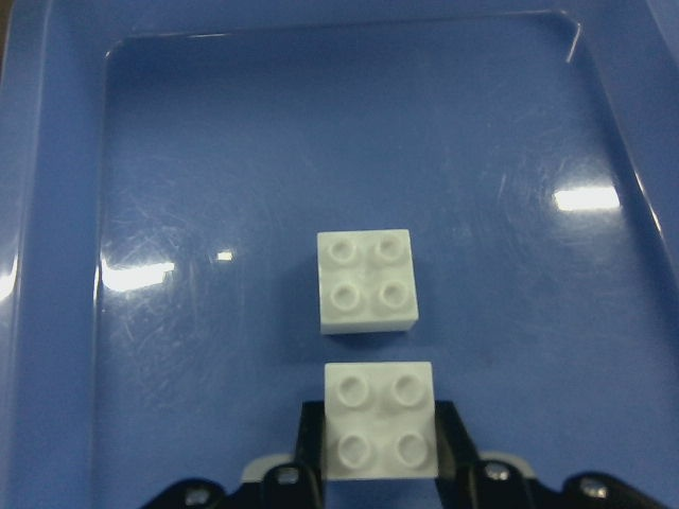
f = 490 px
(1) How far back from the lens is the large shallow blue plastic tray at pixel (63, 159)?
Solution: ~179 millimeters
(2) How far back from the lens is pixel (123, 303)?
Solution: ~177 millimeters
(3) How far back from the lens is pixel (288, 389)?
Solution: ~169 millimeters
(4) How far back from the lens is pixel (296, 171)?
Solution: ~199 millimeters
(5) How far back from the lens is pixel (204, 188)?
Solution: ~194 millimeters
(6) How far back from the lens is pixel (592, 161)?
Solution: ~205 millimeters
